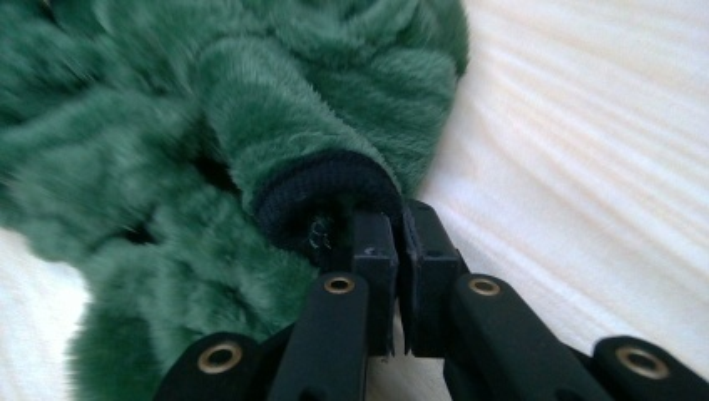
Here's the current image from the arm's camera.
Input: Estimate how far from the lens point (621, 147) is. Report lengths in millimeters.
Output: 137mm
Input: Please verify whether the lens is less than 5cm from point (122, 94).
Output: no
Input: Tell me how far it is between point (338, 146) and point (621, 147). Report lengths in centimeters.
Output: 11.5cm
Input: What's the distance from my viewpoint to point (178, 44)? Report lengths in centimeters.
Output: 10.9cm
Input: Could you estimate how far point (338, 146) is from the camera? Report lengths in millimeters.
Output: 91mm
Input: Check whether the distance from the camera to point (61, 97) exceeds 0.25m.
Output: no
